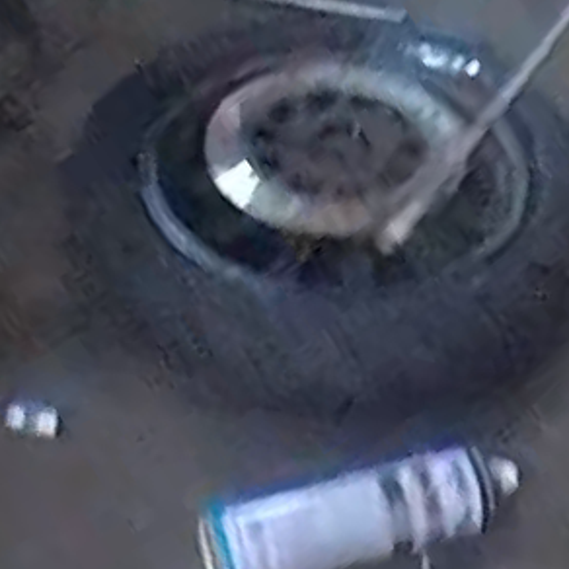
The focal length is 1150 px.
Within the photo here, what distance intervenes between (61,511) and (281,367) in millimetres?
202

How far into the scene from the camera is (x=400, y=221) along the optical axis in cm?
69.5

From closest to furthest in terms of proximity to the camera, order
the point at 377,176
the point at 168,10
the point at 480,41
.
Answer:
the point at 377,176 < the point at 480,41 < the point at 168,10

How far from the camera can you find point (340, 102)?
39.94 inches

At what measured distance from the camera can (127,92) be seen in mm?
1041

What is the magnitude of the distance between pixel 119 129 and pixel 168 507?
359 mm

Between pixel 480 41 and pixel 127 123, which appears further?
pixel 480 41

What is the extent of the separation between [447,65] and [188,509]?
1.559ft

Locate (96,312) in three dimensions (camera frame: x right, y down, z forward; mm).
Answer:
(-147, 22, 897)

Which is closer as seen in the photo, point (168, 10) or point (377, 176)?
point (377, 176)

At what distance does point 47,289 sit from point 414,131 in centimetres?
33.6

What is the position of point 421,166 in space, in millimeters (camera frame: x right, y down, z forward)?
(113, -97, 957)

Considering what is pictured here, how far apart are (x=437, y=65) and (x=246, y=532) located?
500 mm

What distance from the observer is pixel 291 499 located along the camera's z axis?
77.1cm

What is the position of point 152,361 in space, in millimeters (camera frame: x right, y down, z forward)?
(-102, 60, 885)

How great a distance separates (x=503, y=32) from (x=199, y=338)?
0.506 meters

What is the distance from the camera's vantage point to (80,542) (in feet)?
2.779

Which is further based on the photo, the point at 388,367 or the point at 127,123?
the point at 127,123

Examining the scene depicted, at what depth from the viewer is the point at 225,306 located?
89.9 centimetres

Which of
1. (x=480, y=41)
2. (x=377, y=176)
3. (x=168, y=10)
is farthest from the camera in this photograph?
(x=168, y=10)

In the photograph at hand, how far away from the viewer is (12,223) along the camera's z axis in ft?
3.389

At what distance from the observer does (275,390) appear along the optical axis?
89.9 centimetres

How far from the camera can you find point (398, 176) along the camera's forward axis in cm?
94.9
